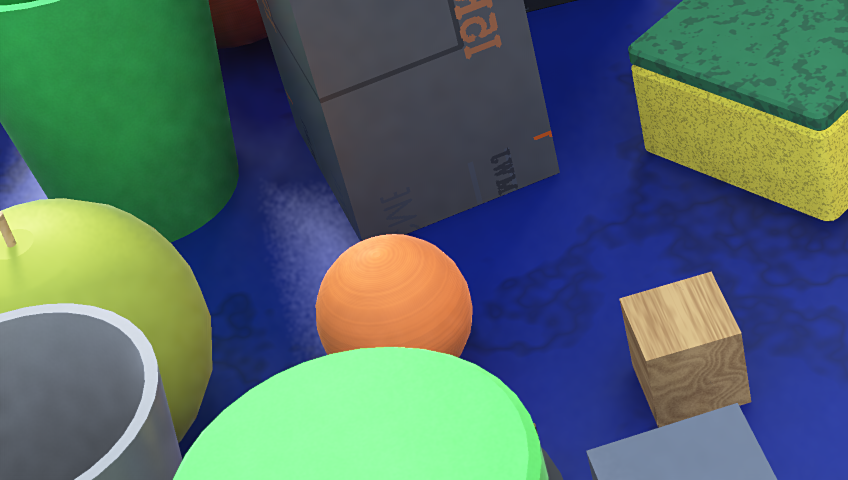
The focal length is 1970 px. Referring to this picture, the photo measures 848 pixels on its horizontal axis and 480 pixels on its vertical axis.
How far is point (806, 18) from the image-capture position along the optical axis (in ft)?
1.863

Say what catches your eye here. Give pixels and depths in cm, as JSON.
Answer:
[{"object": "cube", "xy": [686, 349], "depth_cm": 49.8}]

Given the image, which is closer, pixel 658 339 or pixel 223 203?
pixel 658 339

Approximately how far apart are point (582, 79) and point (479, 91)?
0.072 meters

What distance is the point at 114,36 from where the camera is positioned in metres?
0.557

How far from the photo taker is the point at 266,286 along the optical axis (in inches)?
23.25

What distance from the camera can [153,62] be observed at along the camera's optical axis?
1.872ft

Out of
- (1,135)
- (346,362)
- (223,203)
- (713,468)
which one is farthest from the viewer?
(1,135)

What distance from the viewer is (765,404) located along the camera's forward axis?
51.2 centimetres

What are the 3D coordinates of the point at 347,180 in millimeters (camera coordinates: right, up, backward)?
(-22, 17, -575)

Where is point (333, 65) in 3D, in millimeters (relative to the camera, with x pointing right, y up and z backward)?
(-25, 49, -551)

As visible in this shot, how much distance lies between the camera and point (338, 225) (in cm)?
60.5

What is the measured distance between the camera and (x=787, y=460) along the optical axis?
0.496 metres

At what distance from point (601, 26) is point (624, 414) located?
180mm

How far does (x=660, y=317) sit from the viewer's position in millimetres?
508

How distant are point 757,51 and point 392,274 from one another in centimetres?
12.8

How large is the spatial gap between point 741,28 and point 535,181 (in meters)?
0.078

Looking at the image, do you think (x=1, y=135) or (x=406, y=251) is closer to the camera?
(x=406, y=251)
